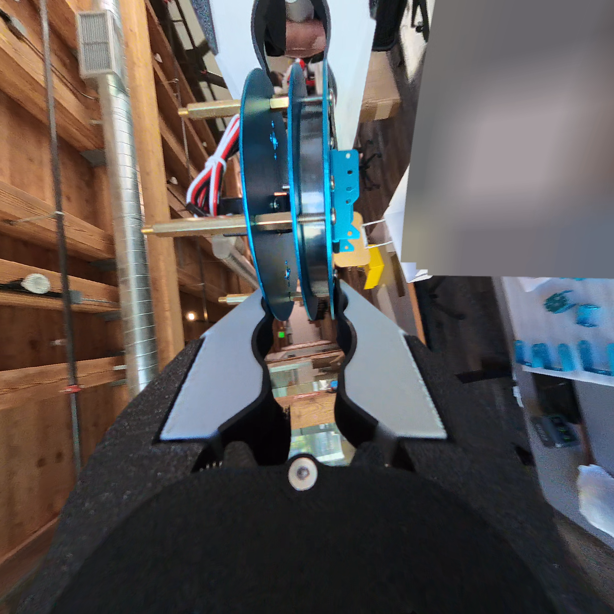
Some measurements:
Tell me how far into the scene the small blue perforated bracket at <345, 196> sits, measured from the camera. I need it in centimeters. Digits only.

10.8

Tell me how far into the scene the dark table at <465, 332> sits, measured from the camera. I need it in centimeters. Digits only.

222.4

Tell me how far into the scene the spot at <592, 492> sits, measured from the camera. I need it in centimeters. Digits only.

55.4

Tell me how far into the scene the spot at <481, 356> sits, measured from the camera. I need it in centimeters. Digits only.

207.7

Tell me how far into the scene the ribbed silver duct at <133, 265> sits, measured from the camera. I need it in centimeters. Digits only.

239.8

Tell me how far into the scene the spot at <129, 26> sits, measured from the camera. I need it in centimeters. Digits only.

306.1

